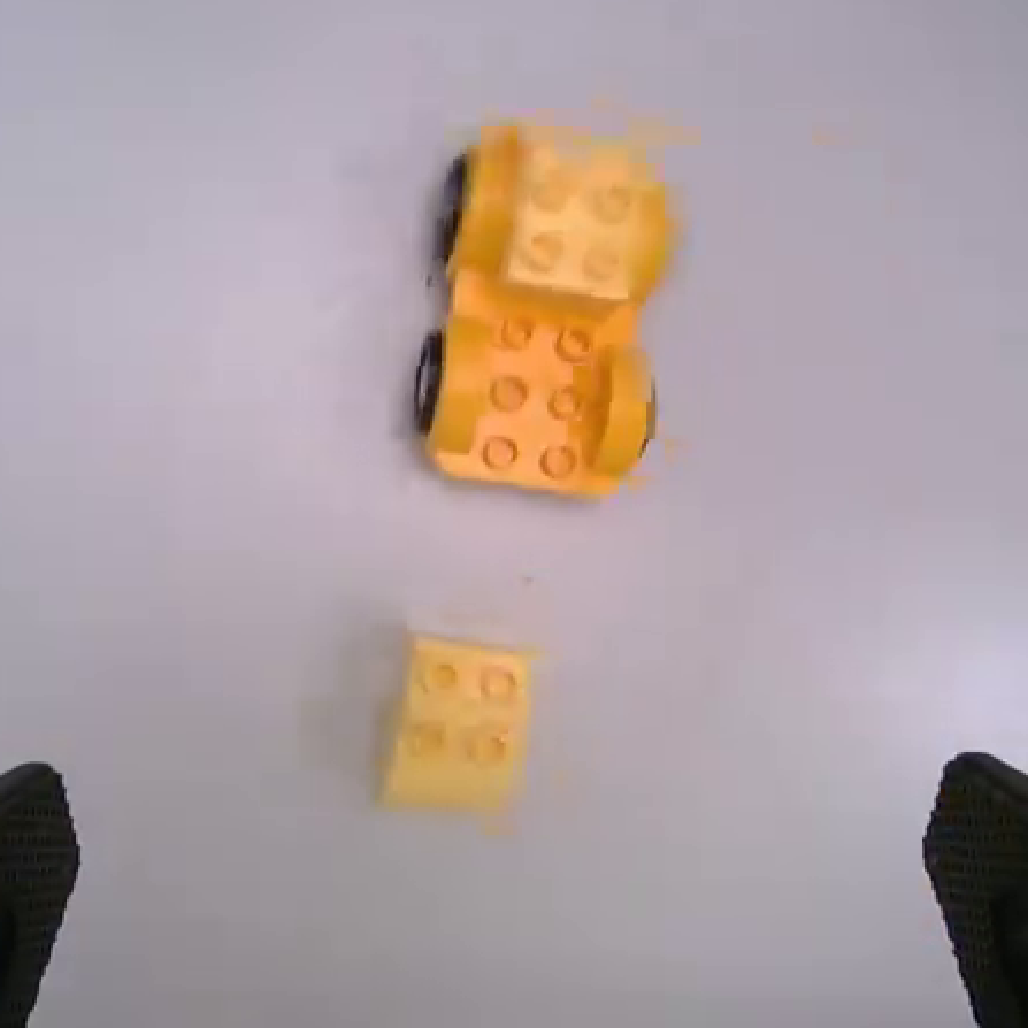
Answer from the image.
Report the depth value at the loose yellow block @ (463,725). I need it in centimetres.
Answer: 23.1 cm
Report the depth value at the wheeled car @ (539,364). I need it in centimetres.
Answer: 23.8 cm
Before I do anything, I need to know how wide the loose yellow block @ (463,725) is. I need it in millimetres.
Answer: 37 mm
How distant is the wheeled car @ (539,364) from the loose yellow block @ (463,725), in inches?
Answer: 3.8 in
